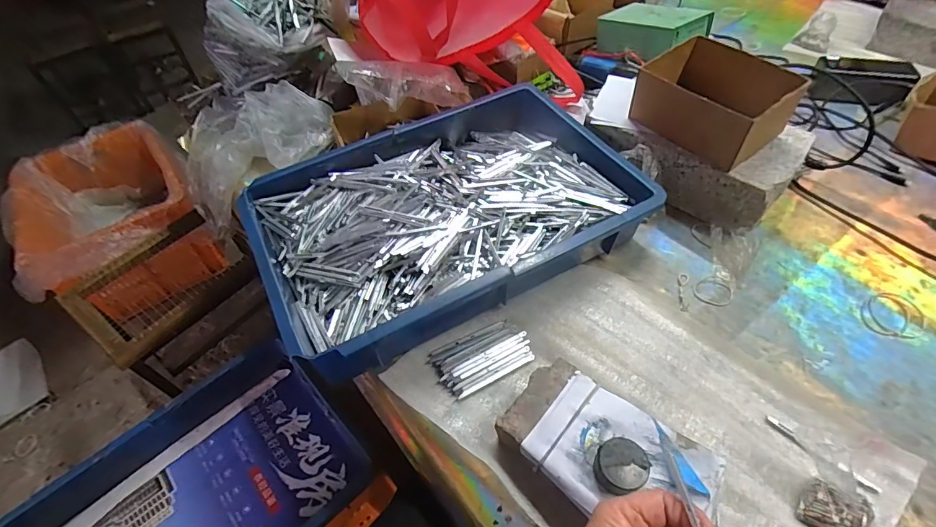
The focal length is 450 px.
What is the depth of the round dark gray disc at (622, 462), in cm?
35.5
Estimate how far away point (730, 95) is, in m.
0.51
